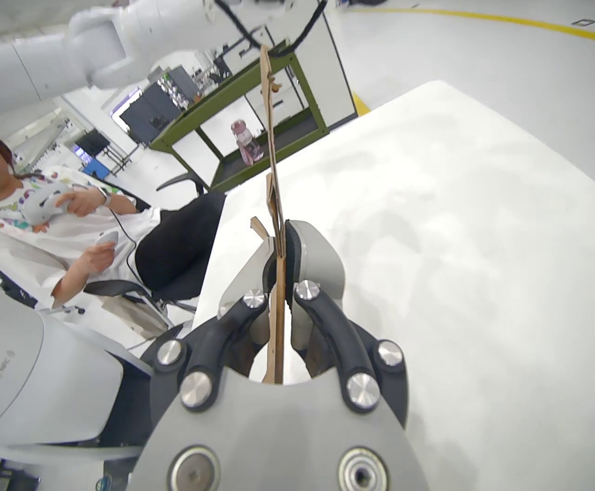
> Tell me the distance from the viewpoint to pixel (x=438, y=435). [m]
0.166 m
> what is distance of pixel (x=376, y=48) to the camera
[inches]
86.7 in
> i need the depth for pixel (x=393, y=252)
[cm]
28.4 cm
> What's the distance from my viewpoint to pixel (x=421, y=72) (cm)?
155.3 cm
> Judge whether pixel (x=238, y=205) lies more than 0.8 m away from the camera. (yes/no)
No
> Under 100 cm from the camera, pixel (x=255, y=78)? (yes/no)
Yes
